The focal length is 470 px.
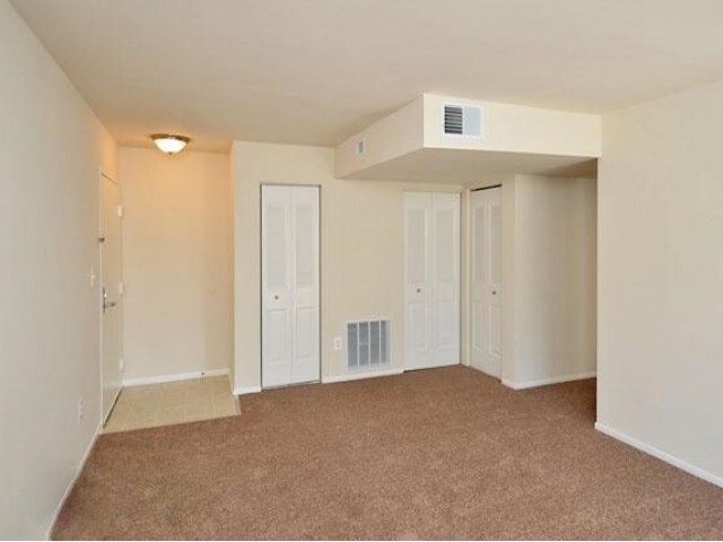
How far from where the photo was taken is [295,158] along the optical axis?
4.52 meters

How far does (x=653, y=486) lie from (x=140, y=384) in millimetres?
4373

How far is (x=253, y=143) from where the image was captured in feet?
14.3

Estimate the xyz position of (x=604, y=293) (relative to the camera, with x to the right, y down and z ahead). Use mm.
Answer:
(1771, 160, 3412)

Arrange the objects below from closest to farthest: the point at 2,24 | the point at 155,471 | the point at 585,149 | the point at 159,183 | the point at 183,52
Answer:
1. the point at 2,24
2. the point at 183,52
3. the point at 155,471
4. the point at 585,149
5. the point at 159,183

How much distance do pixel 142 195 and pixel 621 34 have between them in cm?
421

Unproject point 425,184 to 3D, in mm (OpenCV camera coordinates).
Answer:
(685, -928, 5035)

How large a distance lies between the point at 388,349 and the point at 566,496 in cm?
261

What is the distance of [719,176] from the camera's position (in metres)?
2.67

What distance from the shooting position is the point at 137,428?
11.7 ft

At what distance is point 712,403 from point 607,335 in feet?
2.58

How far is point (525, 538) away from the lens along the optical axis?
2188 millimetres

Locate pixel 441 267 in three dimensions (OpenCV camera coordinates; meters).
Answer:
(0.89, -0.04, 5.24)

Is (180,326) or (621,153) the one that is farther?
(180,326)

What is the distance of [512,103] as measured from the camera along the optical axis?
313 cm

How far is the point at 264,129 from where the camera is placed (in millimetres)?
3838

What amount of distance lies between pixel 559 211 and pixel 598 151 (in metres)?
1.20

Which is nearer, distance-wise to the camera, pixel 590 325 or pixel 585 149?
pixel 585 149

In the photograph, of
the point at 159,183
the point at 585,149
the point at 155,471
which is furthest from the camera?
the point at 159,183

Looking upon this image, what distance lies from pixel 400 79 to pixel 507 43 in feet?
2.18

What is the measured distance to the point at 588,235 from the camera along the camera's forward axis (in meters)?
4.71

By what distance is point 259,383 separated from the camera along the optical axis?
4465 mm

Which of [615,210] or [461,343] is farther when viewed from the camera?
[461,343]
